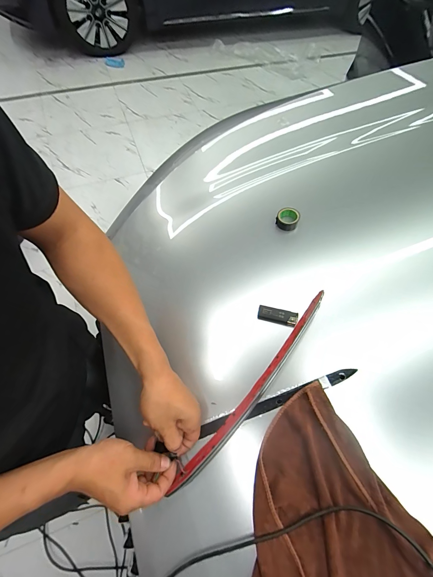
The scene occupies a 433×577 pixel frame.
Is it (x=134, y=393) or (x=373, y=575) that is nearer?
(x=373, y=575)

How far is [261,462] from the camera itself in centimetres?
39.3

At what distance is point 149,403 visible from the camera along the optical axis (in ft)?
1.21

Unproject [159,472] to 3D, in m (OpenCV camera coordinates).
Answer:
(-0.082, 0.263, 0.395)

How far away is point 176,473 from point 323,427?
224 mm

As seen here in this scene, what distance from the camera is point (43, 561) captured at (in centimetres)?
104.4

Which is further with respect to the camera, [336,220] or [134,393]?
[336,220]

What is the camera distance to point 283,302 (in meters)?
2.00

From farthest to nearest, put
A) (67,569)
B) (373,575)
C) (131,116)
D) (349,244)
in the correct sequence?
(131,116)
(349,244)
(67,569)
(373,575)

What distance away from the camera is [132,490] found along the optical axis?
1.141 feet

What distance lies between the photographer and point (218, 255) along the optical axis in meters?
2.12

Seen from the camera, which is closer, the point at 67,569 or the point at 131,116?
the point at 67,569

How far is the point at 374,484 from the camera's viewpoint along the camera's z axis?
0.36 m

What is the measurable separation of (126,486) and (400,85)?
2.96 m

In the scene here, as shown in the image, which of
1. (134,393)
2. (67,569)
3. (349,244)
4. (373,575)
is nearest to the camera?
(373,575)

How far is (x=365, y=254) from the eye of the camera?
74.40 inches

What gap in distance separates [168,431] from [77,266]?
0.25 meters

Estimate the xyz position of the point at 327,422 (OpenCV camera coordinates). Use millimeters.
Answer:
(160, 195, 402)

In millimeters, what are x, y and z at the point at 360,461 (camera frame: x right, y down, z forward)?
(197, 235, 378)

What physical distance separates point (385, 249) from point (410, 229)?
0.781ft

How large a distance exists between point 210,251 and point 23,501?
1913mm

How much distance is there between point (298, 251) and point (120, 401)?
1.70 meters

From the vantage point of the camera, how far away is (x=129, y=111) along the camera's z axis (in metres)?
2.27
